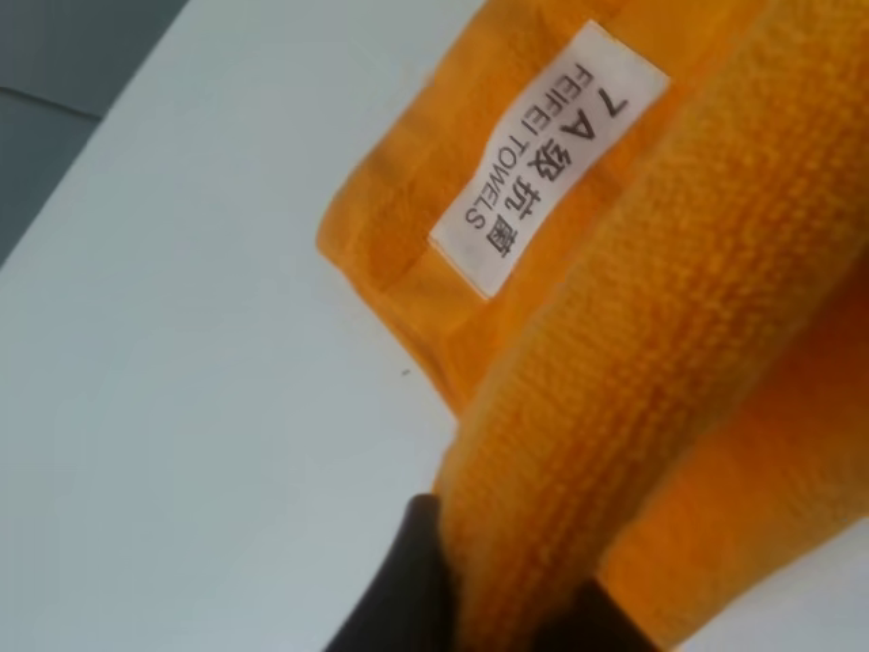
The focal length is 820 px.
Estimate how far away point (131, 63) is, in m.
0.460
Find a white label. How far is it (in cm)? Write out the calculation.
Location: (484, 234)
Edge pixels: (450, 263), (628, 48)
Apparent size = √((628 - 450)² + (263 - 48)²) = 279 px
Real size ≈ 7.7 cm
Depth = focal length × real size / apparent size = 820 × 7.7 / 279 = 22.6 cm
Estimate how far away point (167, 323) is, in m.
0.318
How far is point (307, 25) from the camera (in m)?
0.293
